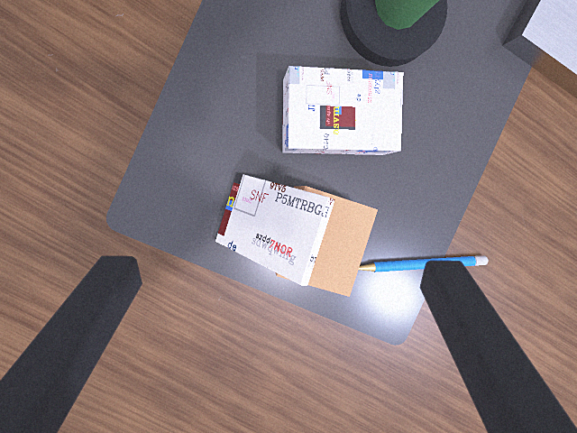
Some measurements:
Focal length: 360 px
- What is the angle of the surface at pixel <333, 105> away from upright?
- approx. 90 degrees
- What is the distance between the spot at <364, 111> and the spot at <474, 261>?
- approx. 0.18 metres
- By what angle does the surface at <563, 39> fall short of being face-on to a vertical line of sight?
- approx. 0 degrees
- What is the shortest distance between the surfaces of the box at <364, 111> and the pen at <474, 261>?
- approx. 0.10 metres
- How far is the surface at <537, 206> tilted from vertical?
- approx. 90 degrees
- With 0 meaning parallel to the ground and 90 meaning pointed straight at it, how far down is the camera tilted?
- approx. 81 degrees
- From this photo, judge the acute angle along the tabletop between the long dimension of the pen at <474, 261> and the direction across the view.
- approx. 2 degrees
